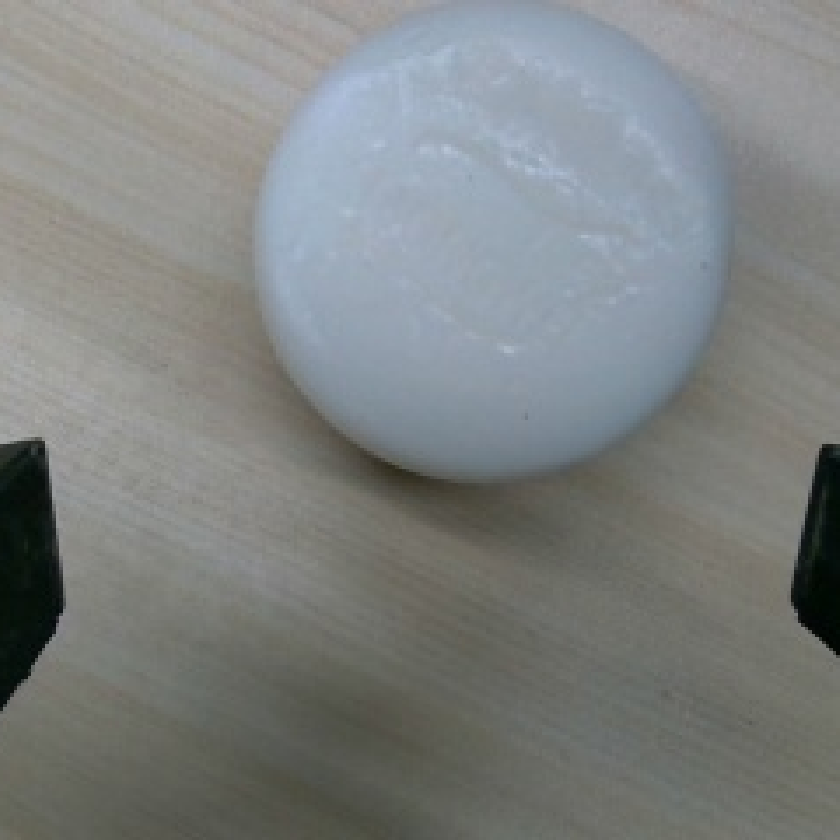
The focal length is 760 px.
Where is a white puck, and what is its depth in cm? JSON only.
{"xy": [495, 239], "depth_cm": 9.8}
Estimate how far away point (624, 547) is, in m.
0.139
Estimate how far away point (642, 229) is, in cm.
9.7
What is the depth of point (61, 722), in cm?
15.2
